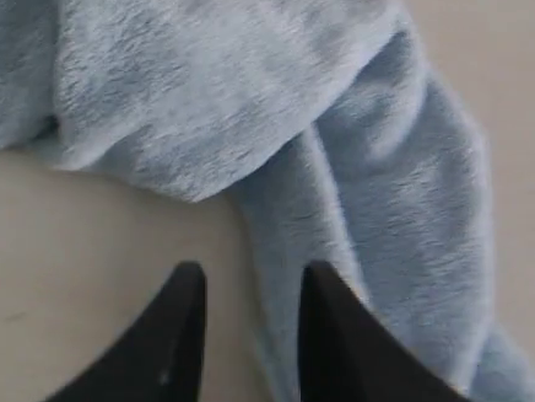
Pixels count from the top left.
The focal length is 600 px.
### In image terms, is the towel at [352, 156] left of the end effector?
no

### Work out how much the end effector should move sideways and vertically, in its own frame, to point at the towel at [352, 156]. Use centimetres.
Right 4.7 centimetres, down 3.5 centimetres.

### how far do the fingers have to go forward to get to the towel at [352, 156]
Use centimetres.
About 16.6 centimetres.

